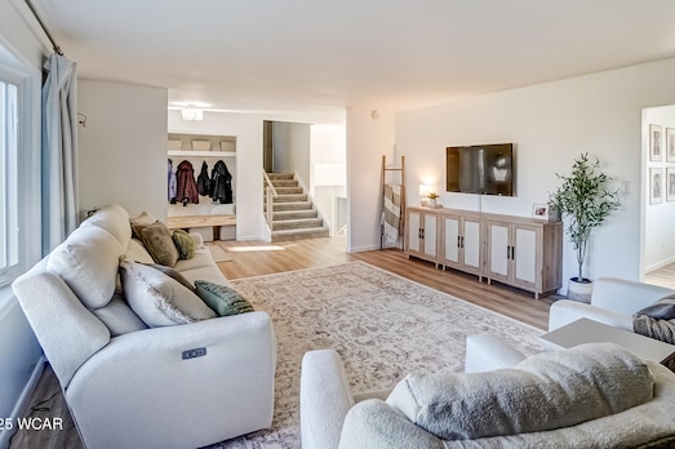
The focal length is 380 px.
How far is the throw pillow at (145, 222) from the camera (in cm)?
381.4
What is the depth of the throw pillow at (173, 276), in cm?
227.6
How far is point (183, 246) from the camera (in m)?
3.949
